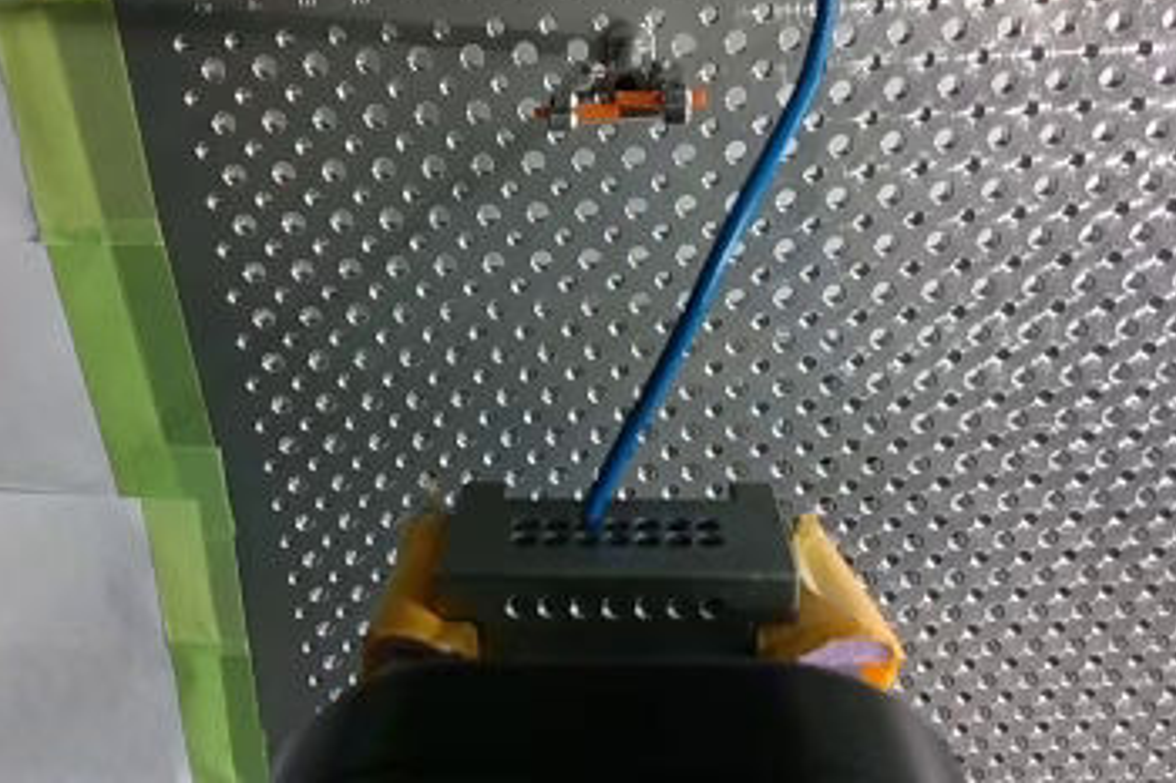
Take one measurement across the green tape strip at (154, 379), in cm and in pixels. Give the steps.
True size ≈ 4.8 cm
Endpoints: (93, 396), (194, 369)
Apparent size = √((194 - 93)² + (396 - 369)²) = 105 px
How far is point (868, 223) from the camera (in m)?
0.407
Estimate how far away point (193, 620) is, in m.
0.495
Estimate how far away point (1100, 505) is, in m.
0.455
